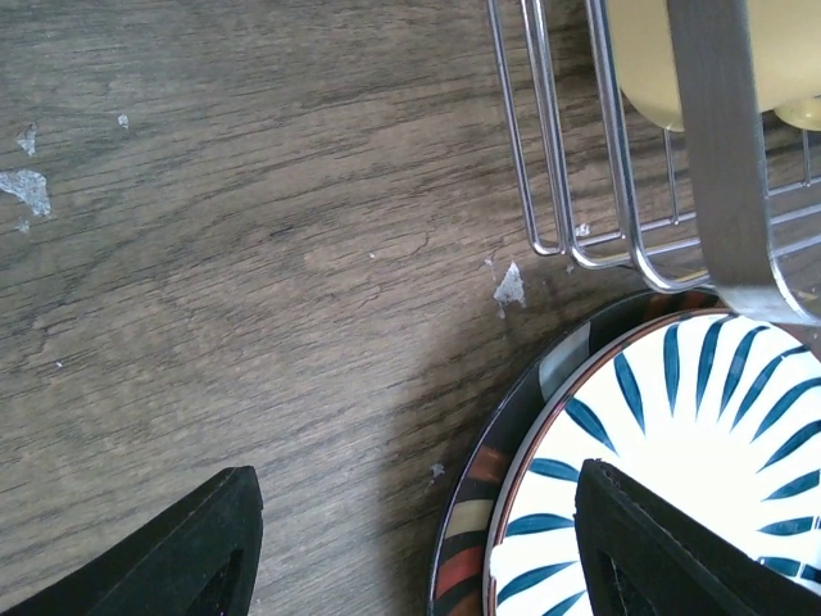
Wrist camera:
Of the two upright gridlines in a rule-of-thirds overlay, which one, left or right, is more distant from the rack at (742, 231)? Left.
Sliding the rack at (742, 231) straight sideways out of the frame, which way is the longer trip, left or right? Left.
